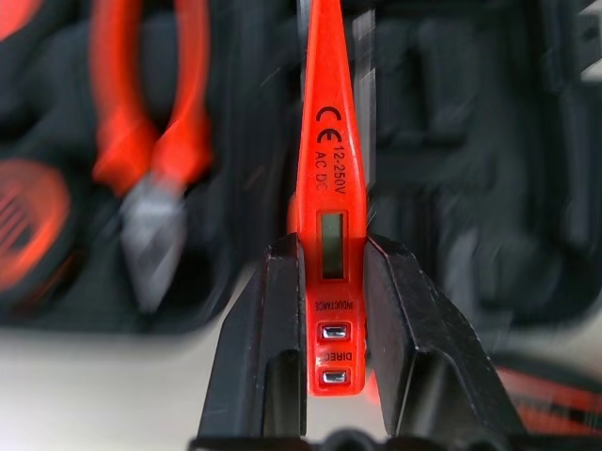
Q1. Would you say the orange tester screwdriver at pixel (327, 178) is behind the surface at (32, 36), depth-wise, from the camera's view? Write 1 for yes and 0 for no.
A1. 0

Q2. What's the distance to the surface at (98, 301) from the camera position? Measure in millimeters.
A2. The surface at (98, 301) sits about 139 mm away.

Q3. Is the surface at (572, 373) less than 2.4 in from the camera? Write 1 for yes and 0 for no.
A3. 0

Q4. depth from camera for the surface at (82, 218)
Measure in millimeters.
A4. Close to 143 mm.

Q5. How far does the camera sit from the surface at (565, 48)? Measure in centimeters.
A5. 14.6 cm.

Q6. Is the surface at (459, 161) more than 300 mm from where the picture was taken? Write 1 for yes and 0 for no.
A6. 0

